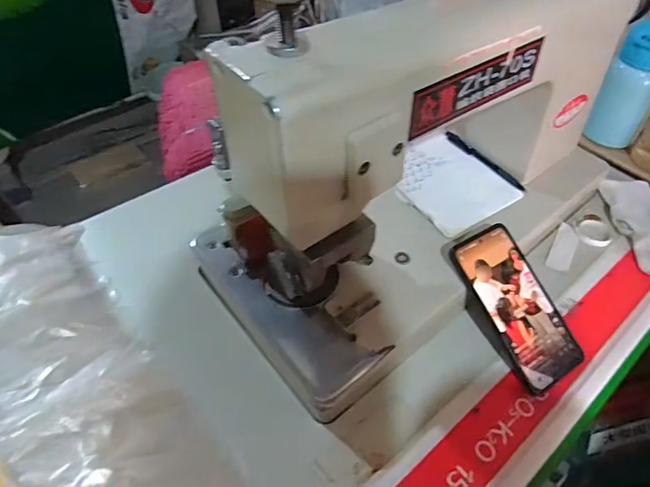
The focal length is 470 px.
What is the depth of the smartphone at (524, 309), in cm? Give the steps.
Edge pixels: (465, 238), (555, 383)
Real size parallel to the image plane ≈ 17.7 cm
Size in the image = sqrt((555 - 465)^2 + (383 - 238)^2) = 171 px
Depth = focal length * real size / size in the image = 470 * 17.7 / 171 = 48.6 cm
